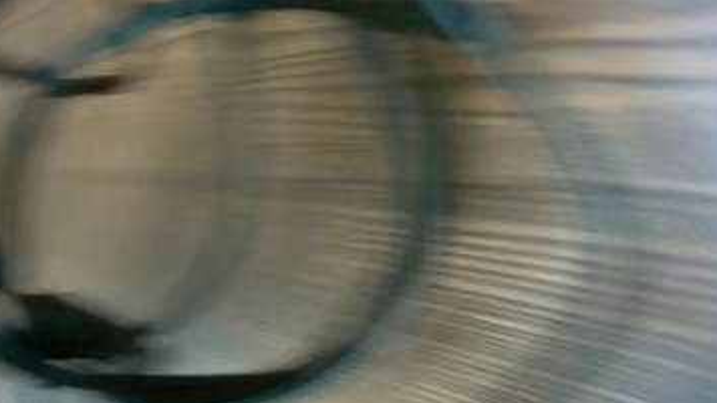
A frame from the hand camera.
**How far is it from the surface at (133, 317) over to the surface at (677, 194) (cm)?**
29.8 centimetres.

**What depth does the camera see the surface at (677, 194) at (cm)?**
17.8 centimetres.

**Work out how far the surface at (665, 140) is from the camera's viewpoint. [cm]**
17.9 centimetres.

